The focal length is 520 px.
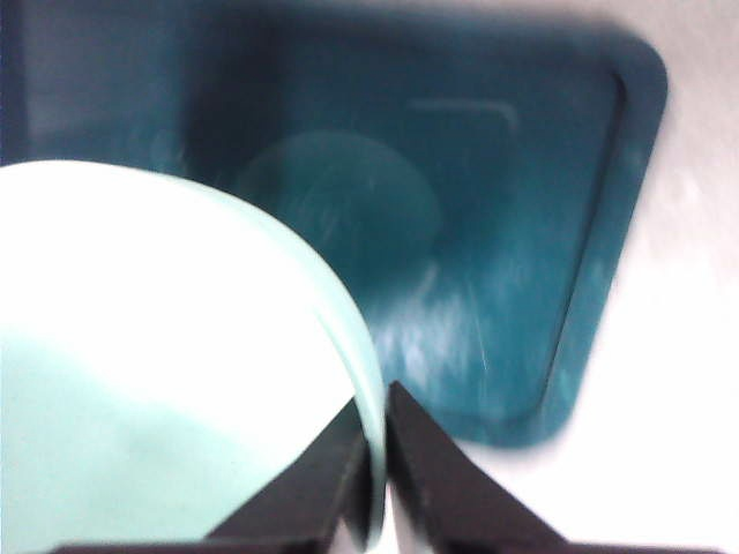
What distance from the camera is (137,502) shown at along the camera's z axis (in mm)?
152

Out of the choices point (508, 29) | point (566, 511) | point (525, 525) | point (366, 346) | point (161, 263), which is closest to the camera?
point (525, 525)

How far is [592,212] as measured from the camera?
0.579 feet

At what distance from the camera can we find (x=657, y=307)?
0.614 feet

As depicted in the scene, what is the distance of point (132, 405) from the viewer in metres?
0.159

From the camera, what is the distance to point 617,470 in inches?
8.23

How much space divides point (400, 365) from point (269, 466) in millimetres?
69

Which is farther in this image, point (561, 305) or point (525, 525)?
point (561, 305)

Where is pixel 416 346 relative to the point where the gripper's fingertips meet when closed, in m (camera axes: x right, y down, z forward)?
(0.014, -0.002, 0.079)

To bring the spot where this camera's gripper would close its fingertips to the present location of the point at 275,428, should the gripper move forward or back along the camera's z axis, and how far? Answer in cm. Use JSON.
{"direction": "forward", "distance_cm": 2.8}

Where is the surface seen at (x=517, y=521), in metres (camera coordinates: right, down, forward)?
(0.019, 0.033, 0.070)

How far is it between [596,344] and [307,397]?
11.3cm

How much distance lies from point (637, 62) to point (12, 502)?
0.217 m

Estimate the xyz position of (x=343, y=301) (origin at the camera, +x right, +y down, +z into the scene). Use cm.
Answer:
(-0.8, 0.6, 11.7)

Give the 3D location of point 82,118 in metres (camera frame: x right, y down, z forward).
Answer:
(-0.110, -0.058, 0.193)

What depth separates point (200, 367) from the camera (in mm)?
156

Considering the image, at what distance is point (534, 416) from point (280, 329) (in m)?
0.113

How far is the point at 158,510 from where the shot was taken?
152 millimetres

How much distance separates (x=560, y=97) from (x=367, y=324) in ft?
0.343

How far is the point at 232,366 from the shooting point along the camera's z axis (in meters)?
0.153

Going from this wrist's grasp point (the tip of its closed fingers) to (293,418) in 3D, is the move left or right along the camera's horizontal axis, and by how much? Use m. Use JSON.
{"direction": "left", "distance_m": 0.025}

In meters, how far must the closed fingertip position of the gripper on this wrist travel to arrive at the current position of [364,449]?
0.030

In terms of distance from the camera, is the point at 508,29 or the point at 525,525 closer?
the point at 525,525

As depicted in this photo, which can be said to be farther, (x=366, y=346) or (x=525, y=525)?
(x=366, y=346)

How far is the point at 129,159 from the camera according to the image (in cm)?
19.5

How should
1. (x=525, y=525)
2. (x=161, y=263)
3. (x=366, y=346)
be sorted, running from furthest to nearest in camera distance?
1. (x=161, y=263)
2. (x=366, y=346)
3. (x=525, y=525)

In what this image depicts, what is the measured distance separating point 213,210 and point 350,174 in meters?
0.089
